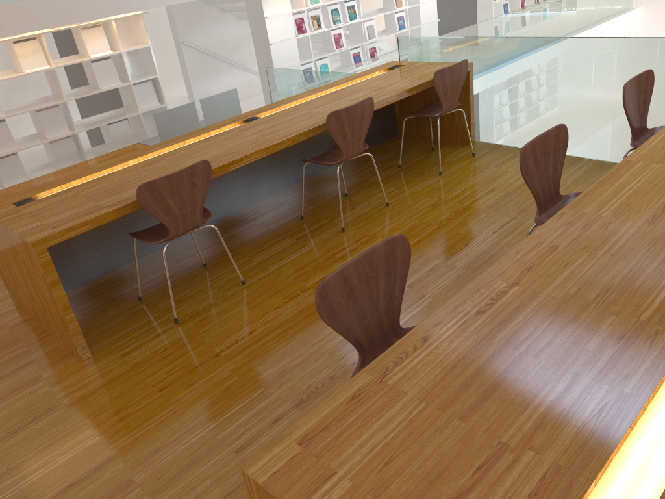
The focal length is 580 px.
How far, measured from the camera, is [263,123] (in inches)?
136

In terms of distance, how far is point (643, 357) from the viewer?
122cm

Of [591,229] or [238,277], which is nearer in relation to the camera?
[591,229]

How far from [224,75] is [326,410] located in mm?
9203

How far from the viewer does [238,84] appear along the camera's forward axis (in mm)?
9869

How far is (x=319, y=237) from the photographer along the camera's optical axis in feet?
11.0

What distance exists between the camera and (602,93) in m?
3.57

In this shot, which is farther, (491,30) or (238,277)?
(491,30)

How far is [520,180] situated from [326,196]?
49.7 inches

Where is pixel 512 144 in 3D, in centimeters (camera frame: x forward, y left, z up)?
(423, -132, 77)

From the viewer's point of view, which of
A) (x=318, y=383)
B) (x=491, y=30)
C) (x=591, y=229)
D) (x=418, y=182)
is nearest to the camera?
(x=591, y=229)

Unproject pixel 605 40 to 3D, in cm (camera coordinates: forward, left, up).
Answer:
(343, -163, 125)

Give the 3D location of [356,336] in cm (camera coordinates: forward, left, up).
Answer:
(162, -7, -25)

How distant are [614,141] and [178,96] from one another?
30.1ft

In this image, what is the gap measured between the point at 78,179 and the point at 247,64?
7.48 m

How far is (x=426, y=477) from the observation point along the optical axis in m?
1.03

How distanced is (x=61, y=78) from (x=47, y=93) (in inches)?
14.2

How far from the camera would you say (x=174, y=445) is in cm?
203

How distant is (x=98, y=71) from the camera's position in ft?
20.1

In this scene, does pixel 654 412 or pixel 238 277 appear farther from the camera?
pixel 238 277

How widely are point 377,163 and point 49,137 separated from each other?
361 centimetres

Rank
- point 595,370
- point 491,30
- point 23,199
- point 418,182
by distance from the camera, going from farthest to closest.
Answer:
point 491,30 → point 418,182 → point 23,199 → point 595,370

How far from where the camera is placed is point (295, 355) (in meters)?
2.39
